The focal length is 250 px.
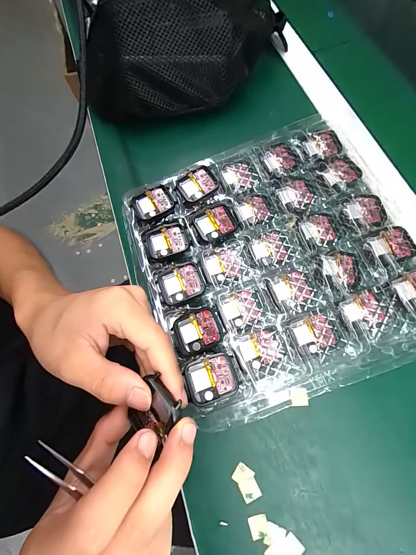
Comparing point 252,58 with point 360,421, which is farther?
point 252,58

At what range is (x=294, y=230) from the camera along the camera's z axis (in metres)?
0.26

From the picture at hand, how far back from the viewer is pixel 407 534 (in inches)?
7.76

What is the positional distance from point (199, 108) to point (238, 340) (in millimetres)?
298

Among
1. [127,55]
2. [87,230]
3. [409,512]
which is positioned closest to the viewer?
[409,512]

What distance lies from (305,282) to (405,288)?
3.63 inches

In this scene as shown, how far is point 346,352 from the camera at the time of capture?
0.22 metres

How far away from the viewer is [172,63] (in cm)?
28.6

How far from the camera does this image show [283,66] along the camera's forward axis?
362 mm

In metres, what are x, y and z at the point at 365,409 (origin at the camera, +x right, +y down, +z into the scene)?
(0.146, 0.122, 0.228)

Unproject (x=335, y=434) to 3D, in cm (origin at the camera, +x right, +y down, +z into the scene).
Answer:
(11.5, 14.1, 22.3)

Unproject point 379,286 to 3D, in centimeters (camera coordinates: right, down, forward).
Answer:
(16.5, 0.8, 23.7)

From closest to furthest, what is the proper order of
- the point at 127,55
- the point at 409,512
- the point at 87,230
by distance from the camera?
the point at 409,512, the point at 127,55, the point at 87,230

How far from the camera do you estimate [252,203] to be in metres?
0.28

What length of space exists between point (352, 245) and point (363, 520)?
0.773 feet

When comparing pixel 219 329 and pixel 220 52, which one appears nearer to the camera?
pixel 219 329

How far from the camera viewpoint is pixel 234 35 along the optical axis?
0.933 feet

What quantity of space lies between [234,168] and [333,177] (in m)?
0.11

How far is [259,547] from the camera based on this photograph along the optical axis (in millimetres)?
203

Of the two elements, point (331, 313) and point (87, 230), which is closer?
point (331, 313)

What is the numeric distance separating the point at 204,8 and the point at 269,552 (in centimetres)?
53.2

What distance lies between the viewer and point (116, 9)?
0.849 ft
